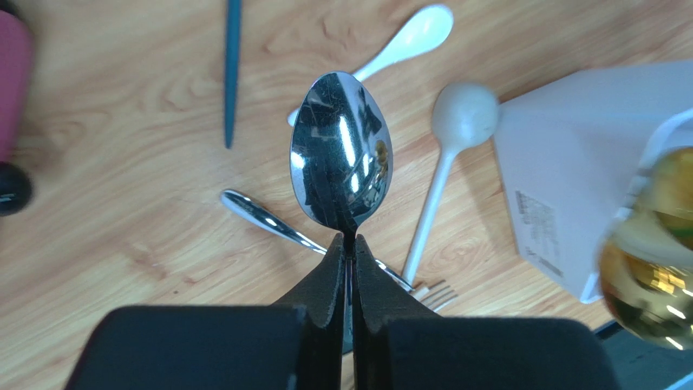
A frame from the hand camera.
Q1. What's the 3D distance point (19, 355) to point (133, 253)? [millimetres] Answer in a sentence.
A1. Measured in 3D, the distance from point (19, 355) to point (133, 253) is 114 mm.

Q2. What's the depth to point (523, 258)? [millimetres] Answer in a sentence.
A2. The camera sees point (523, 258) at a depth of 310 mm.

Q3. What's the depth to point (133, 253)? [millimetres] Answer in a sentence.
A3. From the lens, point (133, 253) is about 248 mm away.

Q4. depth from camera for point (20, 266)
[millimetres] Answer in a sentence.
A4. The image puts point (20, 266) at a depth of 236 mm.

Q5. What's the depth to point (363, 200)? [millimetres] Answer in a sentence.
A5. From the viewpoint of this photo, point (363, 200) is 126 mm away.

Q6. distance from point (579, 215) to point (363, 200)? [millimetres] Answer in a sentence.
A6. Point (363, 200) lies at a distance from point (579, 215) of about 160 mm.

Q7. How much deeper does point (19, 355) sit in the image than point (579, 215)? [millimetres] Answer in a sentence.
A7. The camera's distance to point (19, 355) is greater than its distance to point (579, 215) by 42 mm.

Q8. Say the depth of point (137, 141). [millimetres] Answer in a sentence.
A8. The z-distance from the camera to point (137, 141) is 228 mm.

